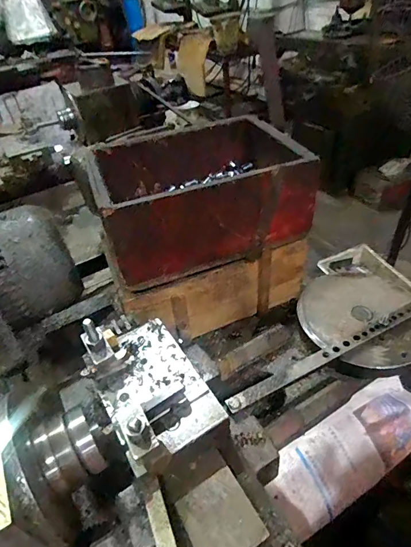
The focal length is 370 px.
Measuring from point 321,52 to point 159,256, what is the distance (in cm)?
250.0

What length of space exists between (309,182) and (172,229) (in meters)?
0.236

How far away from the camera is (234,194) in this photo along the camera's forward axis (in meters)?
0.564

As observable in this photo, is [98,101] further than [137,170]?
Yes

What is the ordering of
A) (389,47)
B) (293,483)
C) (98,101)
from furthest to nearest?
(389,47), (98,101), (293,483)

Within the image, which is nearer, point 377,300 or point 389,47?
point 377,300

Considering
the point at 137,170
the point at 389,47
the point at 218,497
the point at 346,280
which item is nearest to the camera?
the point at 218,497

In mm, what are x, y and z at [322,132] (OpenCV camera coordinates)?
(780, -941, 2479)

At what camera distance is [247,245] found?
64.0 cm

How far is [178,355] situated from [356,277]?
1.125ft

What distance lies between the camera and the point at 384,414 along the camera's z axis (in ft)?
1.846

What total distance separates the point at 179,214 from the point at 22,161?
2.408 ft

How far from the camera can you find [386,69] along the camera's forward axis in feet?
6.573

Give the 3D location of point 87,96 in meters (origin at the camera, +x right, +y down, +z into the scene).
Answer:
(-0.369, -0.556, 1.162)

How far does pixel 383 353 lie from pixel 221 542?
12.51 inches

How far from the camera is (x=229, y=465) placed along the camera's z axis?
0.409m

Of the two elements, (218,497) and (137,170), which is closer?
(218,497)

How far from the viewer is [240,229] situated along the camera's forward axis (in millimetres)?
618

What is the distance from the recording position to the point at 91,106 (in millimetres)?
1180

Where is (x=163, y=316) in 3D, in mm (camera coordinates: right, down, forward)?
(-74, 77, 662)

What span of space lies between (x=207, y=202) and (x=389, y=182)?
2.248m

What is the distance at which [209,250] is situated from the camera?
2.046 feet

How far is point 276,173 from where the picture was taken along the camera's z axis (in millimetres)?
562
